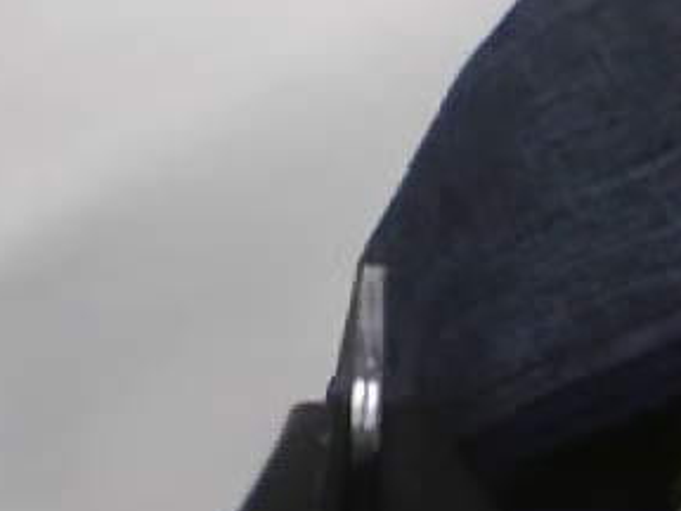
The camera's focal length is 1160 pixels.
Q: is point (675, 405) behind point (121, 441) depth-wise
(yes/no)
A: no
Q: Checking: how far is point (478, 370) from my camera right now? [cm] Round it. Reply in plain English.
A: Depth: 14 cm.
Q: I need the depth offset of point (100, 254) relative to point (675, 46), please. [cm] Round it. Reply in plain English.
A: Point (100, 254) is 22 cm farther back.
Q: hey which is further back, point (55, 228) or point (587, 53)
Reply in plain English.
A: Farther: point (55, 228)
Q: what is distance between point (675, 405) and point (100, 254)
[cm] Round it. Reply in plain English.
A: Around 24 cm.
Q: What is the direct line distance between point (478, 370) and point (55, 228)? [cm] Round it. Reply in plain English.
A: About 24 cm.
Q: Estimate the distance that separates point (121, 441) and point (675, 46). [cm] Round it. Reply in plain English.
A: That's roughly 21 cm.
